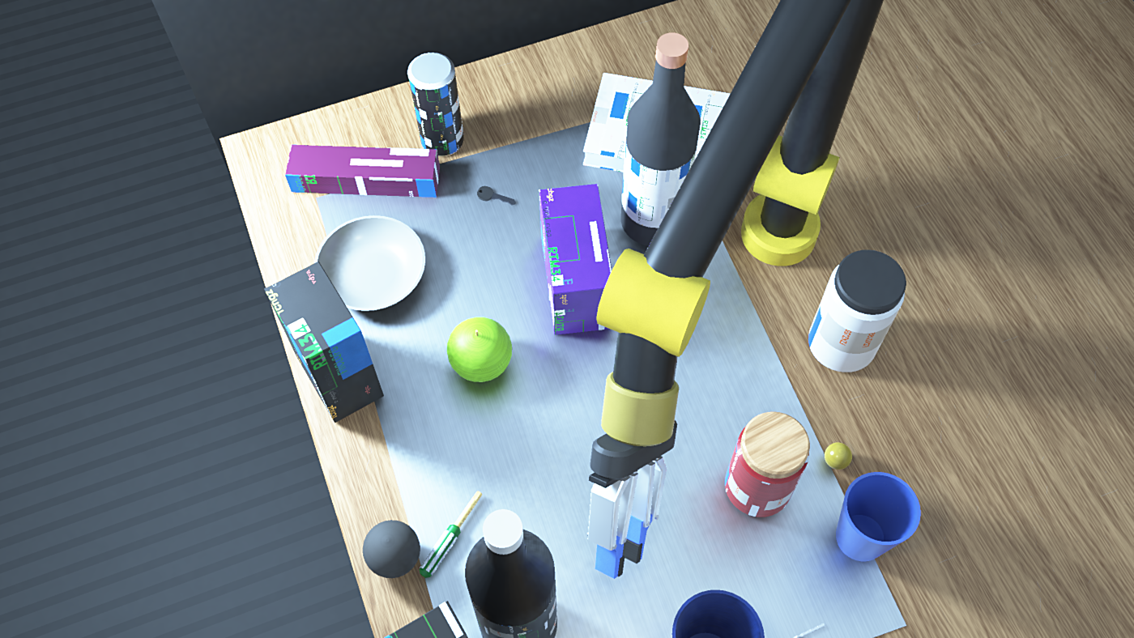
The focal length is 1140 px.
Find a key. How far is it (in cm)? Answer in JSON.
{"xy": [492, 195], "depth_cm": 136.5}
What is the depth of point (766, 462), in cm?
107.5
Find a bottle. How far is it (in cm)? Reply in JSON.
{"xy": [512, 580], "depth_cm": 91.9}
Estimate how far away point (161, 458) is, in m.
1.97
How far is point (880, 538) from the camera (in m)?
1.16
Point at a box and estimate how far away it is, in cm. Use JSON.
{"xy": [363, 171], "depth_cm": 134.2}
